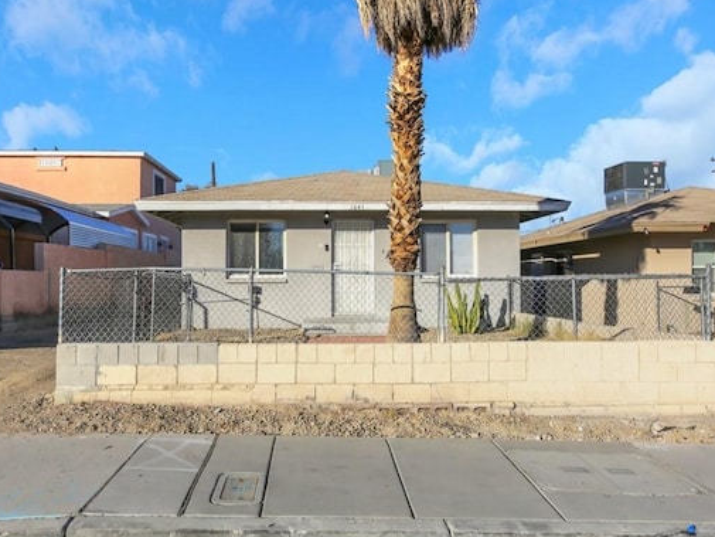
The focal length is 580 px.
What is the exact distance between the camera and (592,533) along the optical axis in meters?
4.01

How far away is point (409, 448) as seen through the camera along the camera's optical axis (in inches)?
223

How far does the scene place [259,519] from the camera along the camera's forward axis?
4.01 meters

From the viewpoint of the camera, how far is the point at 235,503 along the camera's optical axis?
4254mm

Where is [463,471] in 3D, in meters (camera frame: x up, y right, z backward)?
(-1.77, 0.92, -5.10)

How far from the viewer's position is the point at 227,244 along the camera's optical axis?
40.6ft

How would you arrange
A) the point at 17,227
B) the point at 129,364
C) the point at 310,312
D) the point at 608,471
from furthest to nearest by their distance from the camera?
the point at 17,227, the point at 310,312, the point at 129,364, the point at 608,471

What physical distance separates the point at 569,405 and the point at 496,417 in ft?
2.90

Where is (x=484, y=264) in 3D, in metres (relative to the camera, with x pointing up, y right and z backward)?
(0.09, 2.74, -12.66)

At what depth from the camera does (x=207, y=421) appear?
6081 mm

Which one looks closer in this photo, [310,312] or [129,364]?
[129,364]

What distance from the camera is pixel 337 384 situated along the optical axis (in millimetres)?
6531

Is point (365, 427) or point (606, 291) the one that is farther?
point (606, 291)

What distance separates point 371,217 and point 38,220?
10759mm

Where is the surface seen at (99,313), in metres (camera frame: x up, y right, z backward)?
(-0.91, -5.18, -11.45)

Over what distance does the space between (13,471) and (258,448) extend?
2.08 metres

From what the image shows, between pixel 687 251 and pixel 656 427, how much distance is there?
28.8ft

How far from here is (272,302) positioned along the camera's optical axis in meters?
12.2

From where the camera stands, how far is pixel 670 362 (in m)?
6.85

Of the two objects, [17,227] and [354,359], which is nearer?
[354,359]

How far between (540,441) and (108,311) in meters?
9.58

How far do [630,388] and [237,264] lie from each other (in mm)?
8256

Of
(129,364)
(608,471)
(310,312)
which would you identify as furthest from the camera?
(310,312)
